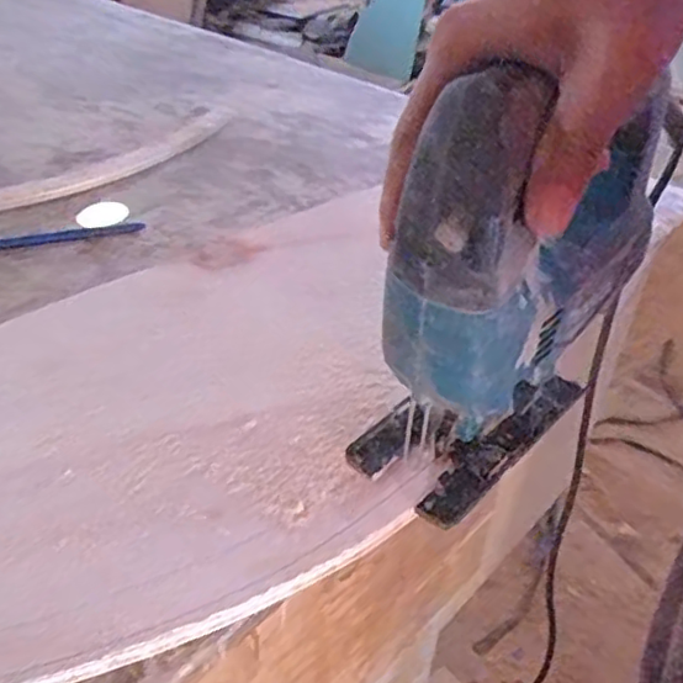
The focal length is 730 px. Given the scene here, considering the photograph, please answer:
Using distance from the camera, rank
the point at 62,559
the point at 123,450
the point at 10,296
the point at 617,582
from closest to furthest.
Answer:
the point at 62,559 < the point at 123,450 < the point at 10,296 < the point at 617,582

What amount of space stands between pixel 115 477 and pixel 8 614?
8.0cm

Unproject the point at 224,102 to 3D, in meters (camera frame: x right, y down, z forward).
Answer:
(-0.129, -0.264, 0.812)

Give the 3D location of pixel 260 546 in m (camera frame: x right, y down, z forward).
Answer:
(-0.037, 0.095, 0.341)

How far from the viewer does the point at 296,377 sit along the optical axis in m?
0.435

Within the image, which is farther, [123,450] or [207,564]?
[123,450]

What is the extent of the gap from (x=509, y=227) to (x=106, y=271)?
347 mm

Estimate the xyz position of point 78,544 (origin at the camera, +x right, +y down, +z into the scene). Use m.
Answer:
(-0.121, 0.093, 0.337)

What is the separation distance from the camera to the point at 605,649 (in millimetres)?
1311

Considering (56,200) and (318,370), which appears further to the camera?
(56,200)

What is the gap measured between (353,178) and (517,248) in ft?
1.275

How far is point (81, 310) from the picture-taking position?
486 millimetres

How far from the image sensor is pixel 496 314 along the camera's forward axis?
297mm

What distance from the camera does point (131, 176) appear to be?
2.163 feet

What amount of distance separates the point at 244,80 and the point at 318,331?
1.749 ft

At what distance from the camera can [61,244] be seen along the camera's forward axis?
22.06 inches

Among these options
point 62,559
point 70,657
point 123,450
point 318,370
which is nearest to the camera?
point 70,657

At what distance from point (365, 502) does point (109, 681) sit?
5.41 inches

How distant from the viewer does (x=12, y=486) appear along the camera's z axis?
36.3 cm

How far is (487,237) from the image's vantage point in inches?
10.93

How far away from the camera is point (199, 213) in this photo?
2.015ft

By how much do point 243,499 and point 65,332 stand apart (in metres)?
0.182

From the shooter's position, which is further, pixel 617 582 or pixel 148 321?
pixel 617 582
